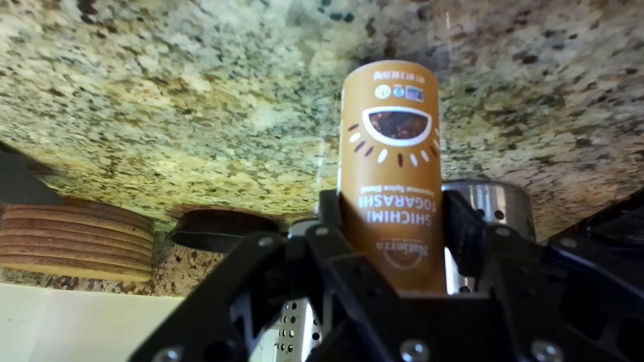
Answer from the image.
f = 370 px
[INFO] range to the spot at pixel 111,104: 9 inches.
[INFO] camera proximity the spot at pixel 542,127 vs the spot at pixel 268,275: The spot at pixel 268,275.
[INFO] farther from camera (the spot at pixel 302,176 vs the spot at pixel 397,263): The spot at pixel 302,176.
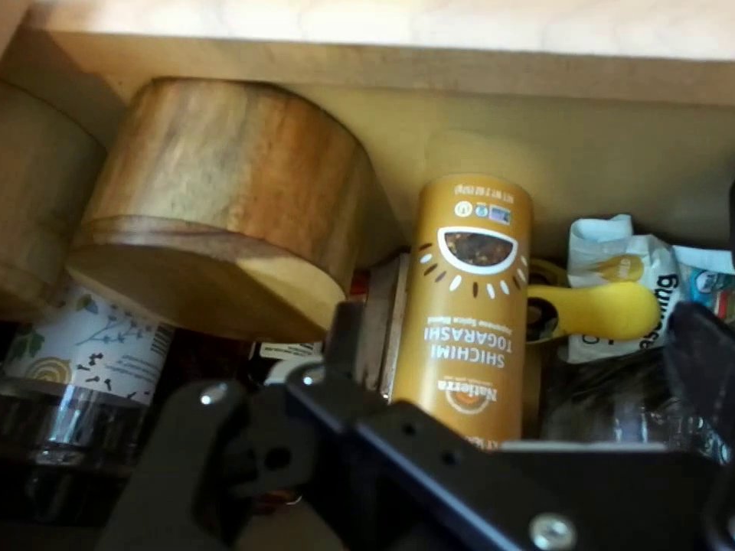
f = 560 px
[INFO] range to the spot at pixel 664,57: 6 inches.
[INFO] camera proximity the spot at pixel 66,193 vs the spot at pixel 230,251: The spot at pixel 230,251.
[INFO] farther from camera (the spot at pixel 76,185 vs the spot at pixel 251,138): The spot at pixel 76,185.
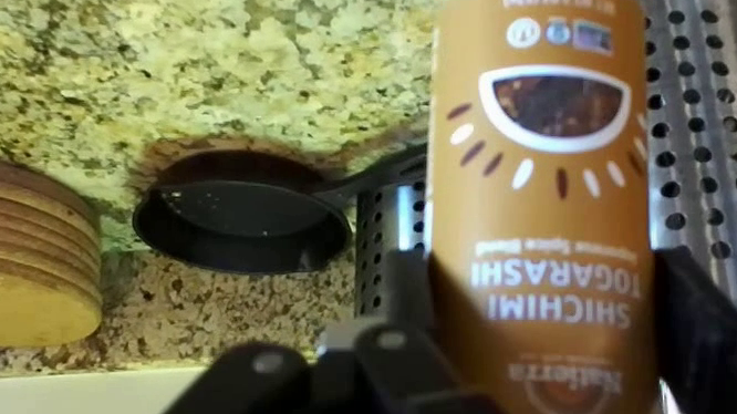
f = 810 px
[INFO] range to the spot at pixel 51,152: 22 inches.
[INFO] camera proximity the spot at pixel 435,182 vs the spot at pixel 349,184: The spot at pixel 435,182.
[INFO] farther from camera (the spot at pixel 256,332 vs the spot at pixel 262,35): The spot at pixel 256,332.
